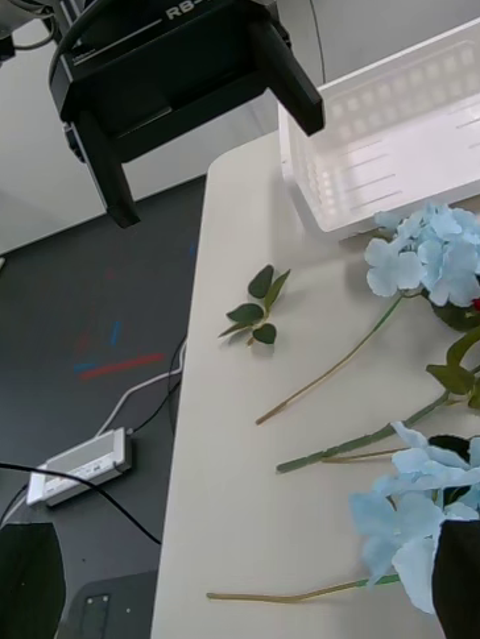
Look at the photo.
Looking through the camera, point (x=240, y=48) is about 259 mm away.
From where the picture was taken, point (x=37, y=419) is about 1935 mm away.
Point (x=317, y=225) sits 648 mm from the camera.
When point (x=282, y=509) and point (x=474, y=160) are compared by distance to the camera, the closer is point (x=282, y=509).
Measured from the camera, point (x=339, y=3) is 2010 mm away.
